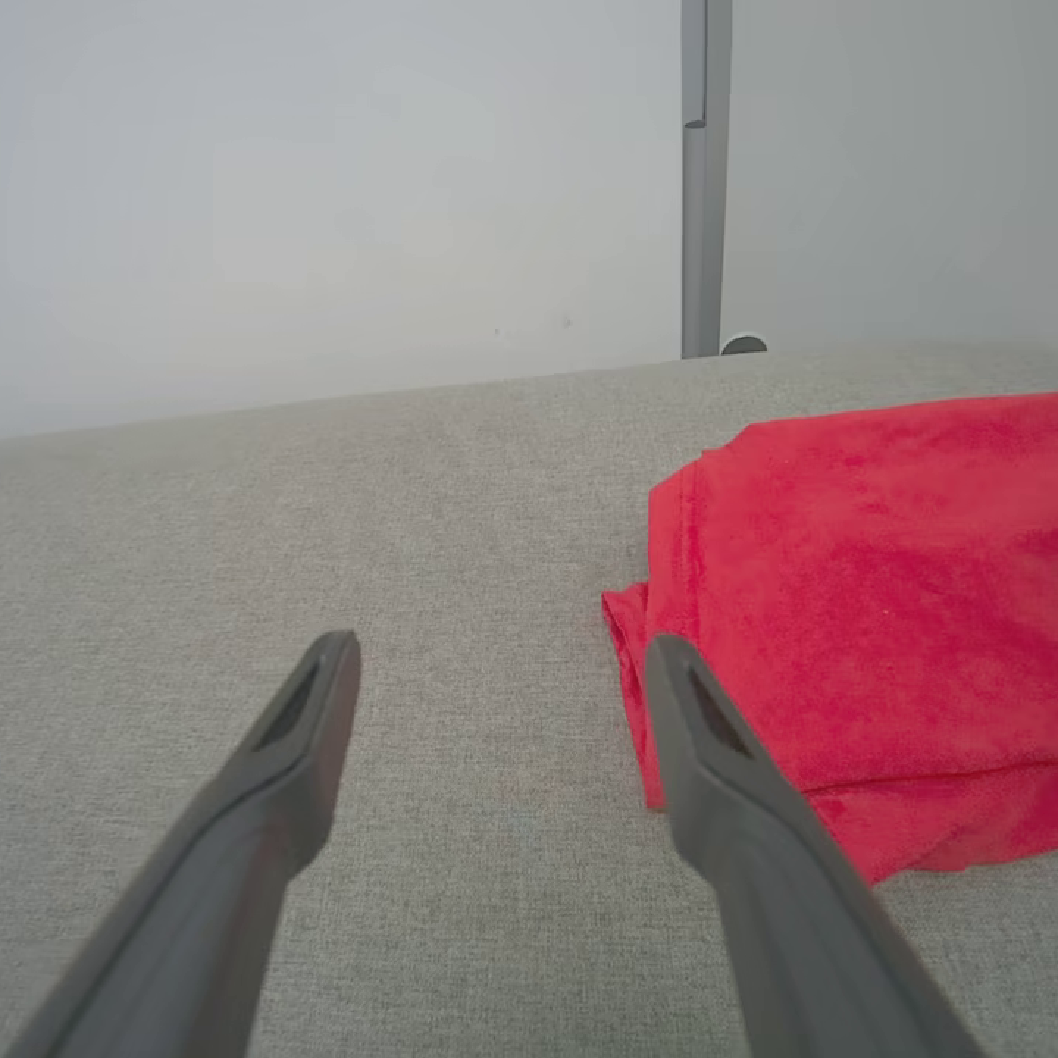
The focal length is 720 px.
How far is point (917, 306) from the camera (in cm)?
68.6
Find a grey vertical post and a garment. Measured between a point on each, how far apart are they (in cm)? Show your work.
Grey vertical post: pixel (707, 218), depth ~ 62.7 cm
Garment: pixel (969, 578), depth ~ 22.1 cm
Offset in the image plane ~ 28.9 cm
Depth offset = 62.7 - 22.1 = 40.6 cm
Distance = sqrt(offset in the image plane**2 + depth offset**2) = sqrt(28.9**2 + 40.6**2) = 49.8 cm
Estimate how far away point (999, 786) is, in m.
0.196
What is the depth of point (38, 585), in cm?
35.7
